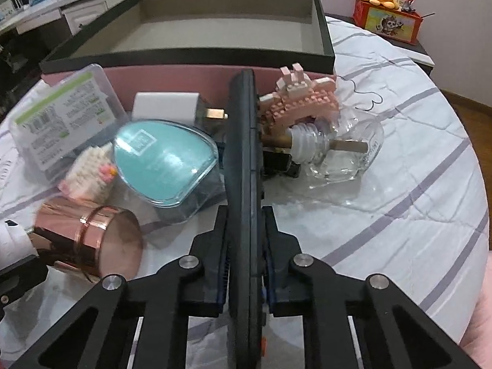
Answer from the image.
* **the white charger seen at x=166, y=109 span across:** 2.0 cm
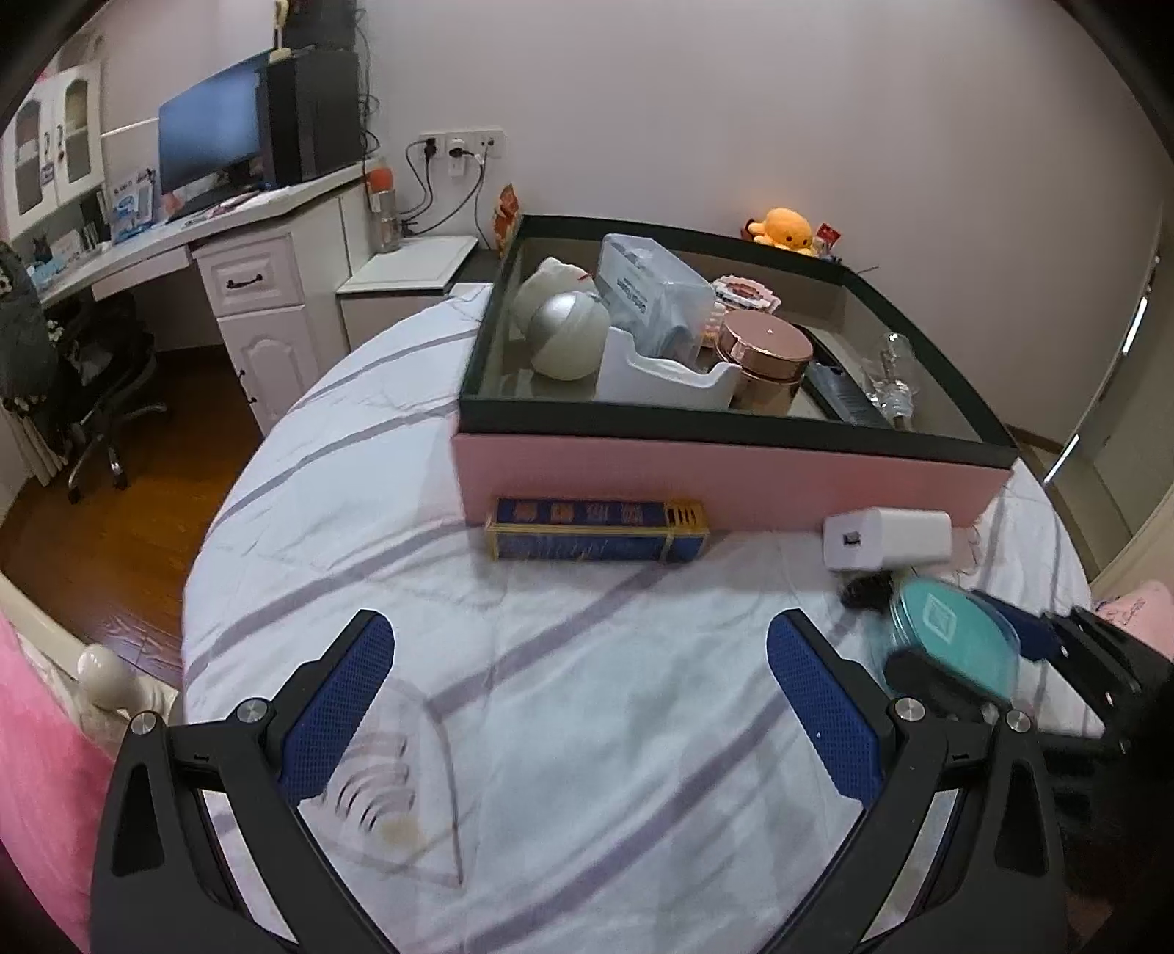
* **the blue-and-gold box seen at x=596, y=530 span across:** 2.2 cm
